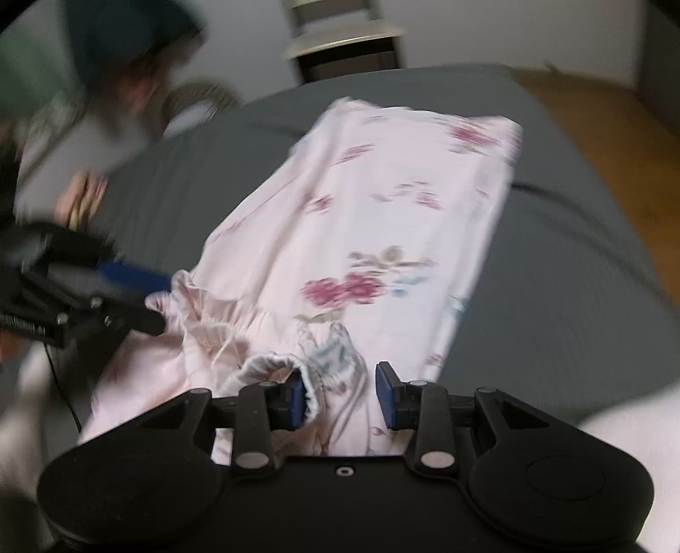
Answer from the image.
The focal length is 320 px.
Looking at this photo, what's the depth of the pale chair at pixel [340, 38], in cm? 77.9 centimetres.
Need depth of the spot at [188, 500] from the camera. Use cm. 4.3 centimetres.
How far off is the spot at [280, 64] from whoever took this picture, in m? 1.221 metres.
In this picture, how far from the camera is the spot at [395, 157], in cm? 23.1 centimetres.
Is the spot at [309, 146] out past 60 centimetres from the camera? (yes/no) No.
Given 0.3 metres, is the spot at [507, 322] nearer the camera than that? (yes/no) Yes.
